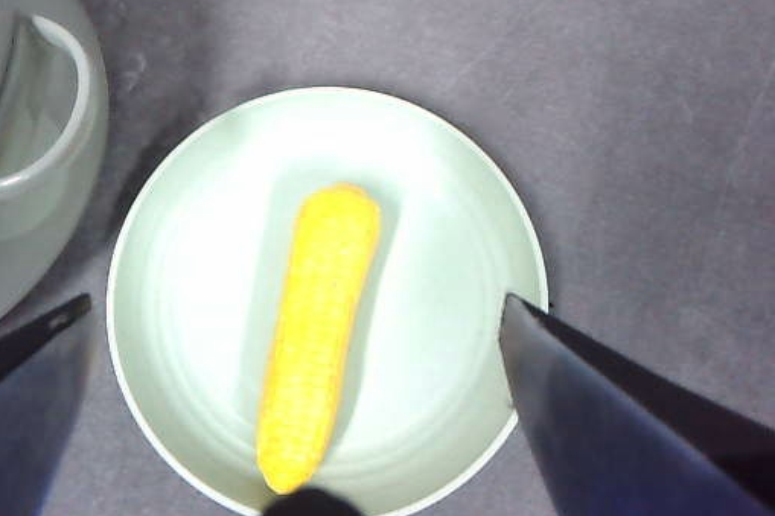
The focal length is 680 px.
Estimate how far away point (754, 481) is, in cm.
7.1
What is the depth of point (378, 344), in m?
0.328
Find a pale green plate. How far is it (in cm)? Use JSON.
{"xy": [204, 241], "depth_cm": 34.9}
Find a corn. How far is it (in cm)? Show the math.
Location: (337, 226)
Edges: (275, 490), (347, 185)
Size in pixels = sqrt((347 - 275)^2 + (490 - 185)^2) = 313 px
True size ≈ 13.5 cm
Distance = focal length * true size / size in pixels = 680 * 13.5 / 313 = 29.3 cm
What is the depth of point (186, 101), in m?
0.379
